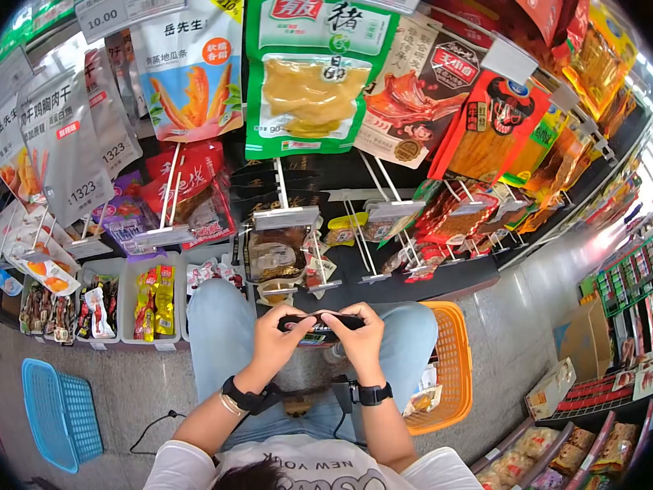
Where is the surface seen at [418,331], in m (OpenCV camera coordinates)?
(0.195, 0.182, 0.488)

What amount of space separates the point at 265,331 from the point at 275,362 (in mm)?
50

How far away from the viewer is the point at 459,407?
645 mm

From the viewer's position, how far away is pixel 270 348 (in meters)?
0.339

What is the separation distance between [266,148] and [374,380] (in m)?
0.378

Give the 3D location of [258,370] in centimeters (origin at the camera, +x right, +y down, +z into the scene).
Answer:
(-10.0, 18.5, 32.9)

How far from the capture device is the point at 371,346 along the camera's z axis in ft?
1.213

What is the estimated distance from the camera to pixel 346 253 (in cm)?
103.1

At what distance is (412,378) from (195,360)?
460mm

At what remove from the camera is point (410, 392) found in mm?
452

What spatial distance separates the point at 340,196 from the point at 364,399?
572 mm

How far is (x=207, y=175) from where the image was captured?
0.408m

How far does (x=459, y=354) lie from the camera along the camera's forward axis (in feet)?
2.433

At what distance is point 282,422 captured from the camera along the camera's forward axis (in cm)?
42.9

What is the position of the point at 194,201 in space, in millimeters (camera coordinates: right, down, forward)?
(-246, -81, 418)

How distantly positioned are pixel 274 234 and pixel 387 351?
0.329 meters

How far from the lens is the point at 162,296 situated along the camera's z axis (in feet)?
2.358

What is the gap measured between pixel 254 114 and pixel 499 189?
1.921ft
